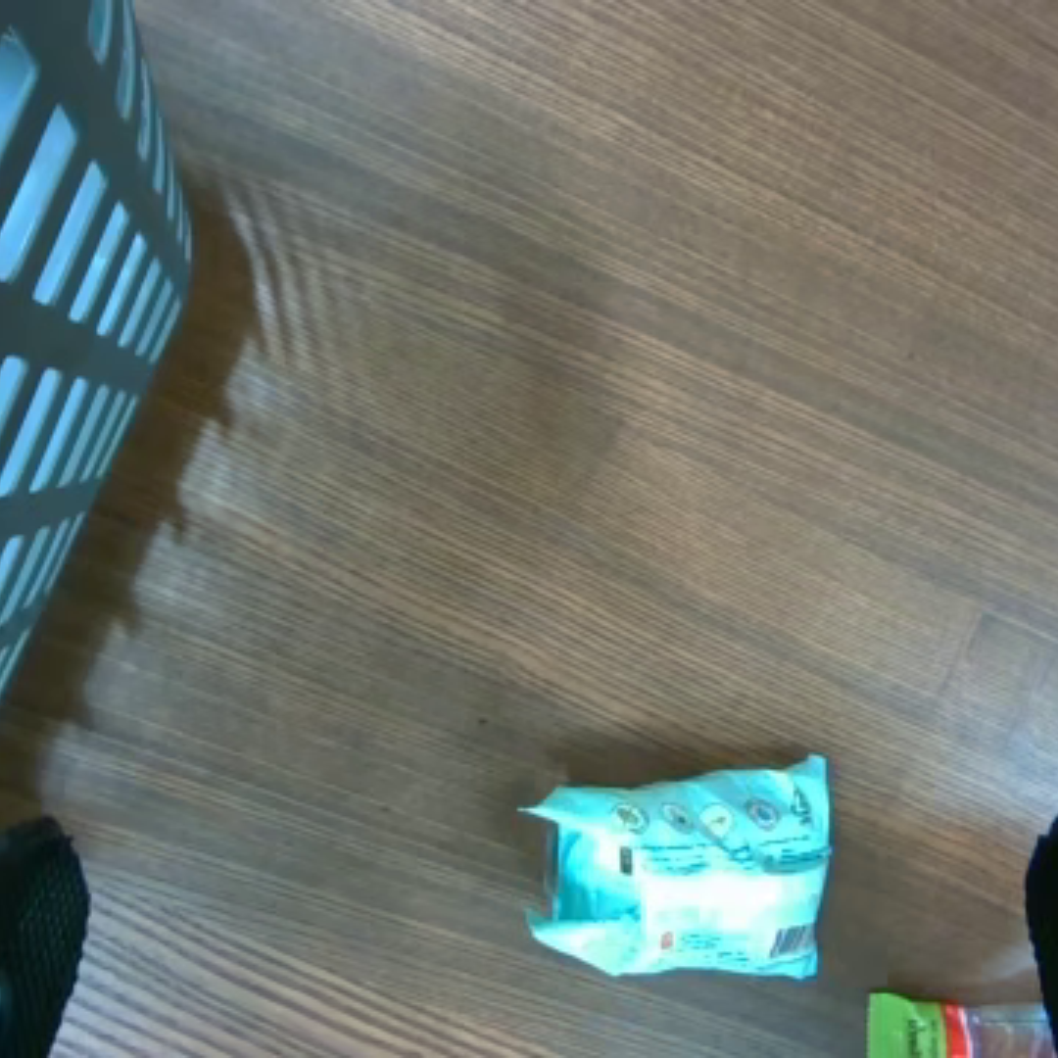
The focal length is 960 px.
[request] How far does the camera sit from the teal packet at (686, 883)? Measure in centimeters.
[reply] 31 centimeters.
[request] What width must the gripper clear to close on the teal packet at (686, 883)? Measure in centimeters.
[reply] 6 centimeters.
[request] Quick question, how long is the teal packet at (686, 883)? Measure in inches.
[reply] 4 inches.
